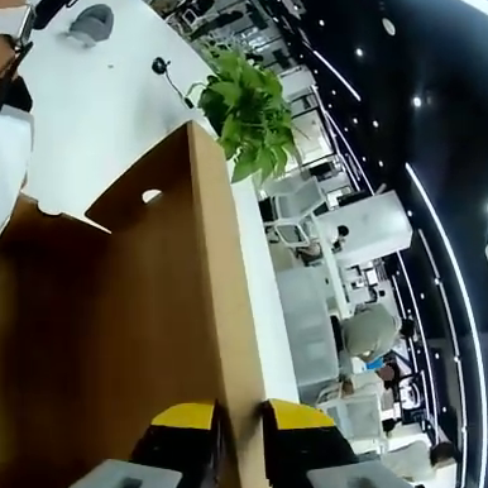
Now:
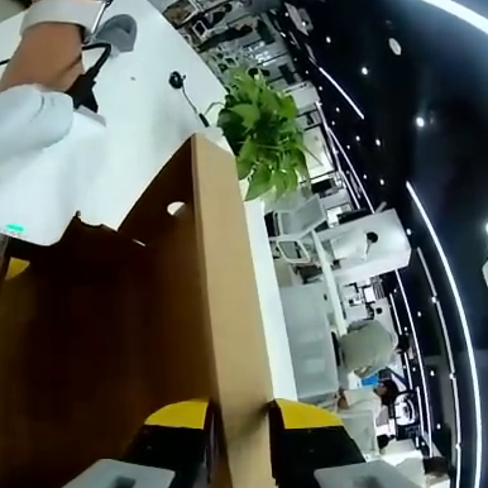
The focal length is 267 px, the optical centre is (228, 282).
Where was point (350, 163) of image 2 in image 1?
[349, 146]
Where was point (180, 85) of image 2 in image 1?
[163, 70]
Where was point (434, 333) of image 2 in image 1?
[438, 315]
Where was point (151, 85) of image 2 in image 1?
[131, 72]
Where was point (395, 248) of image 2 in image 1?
[396, 230]
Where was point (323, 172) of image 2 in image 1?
[321, 155]
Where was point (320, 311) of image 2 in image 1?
[320, 296]
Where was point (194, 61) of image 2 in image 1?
[181, 47]
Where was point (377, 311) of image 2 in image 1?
[380, 294]
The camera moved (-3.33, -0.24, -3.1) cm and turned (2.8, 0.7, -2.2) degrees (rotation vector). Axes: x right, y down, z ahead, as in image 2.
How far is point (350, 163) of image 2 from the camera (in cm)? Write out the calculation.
Same point in image 1: (349, 146)
Lens distortion: too large to triangulate
Depth ≈ 475.1 cm
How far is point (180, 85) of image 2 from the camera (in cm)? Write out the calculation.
Same point in image 1: (163, 70)
Lens distortion: too large to triangulate
Depth ≈ 78.8 cm
